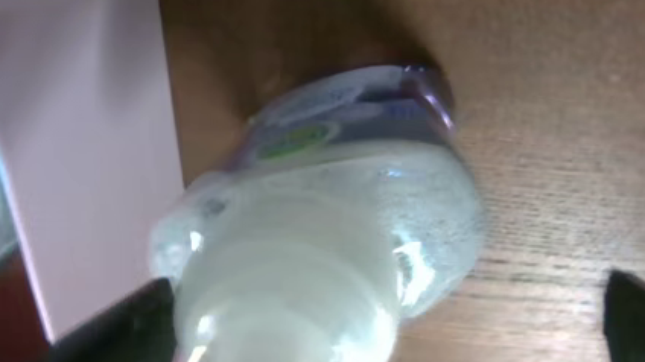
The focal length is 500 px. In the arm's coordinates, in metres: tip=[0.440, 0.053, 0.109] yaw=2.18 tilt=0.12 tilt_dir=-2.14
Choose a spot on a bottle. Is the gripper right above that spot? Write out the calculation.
Bottle: at (314, 242)
Going straight down, the gripper lands at: (371, 305)
Error right in the picture ≈ -0.011 m
Error up in the picture ≈ 0.016 m
Picture right, in the arm's axes = (cos(yaw), sin(yaw)) = (cos(2.18), sin(2.18)) = (-0.572, 0.820)
Picture up, in the arm's axes = (-sin(yaw), cos(yaw)) = (-0.820, -0.572)
Move = error right × picture right + error up × picture up = -0.011 × (-0.572, 0.820) + 0.016 × (-0.820, -0.572) = (-0.007, -0.018) m
New position = tip + move = (0.440, 0.053) + (-0.007, -0.018) = (0.433, 0.035) m
Length of the move = √((-0.007)² + (-0.018)²) = 0.019 m
Lined up (within 0.02 m)? 0.019 < 0.02, so yes
